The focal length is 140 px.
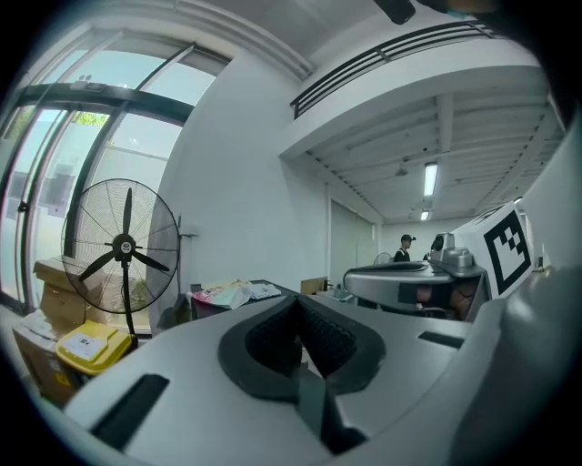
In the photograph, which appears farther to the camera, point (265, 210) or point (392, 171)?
point (392, 171)

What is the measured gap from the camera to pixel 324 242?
2212mm

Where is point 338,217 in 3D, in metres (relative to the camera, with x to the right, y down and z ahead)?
(0.989, -0.327, 2.857)

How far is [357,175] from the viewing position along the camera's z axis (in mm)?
2347

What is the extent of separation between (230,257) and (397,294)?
1.284m

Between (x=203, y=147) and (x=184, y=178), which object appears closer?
(x=184, y=178)

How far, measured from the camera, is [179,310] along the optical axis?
28.47 inches

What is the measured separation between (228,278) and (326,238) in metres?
1.607

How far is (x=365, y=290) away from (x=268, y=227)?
1412 millimetres

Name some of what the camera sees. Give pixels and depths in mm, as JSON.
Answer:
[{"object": "machine", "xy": [398, 282], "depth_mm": 102}]

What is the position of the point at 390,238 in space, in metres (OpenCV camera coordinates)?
(3.792, 0.259, 4.664)

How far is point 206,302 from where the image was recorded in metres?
0.521

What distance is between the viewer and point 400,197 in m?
2.929

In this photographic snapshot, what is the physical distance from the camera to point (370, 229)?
452.6 cm

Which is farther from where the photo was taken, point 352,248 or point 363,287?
point 352,248

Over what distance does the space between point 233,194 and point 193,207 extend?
1.274ft

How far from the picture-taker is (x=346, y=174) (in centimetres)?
236.9

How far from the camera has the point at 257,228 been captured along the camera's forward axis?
4.582 ft
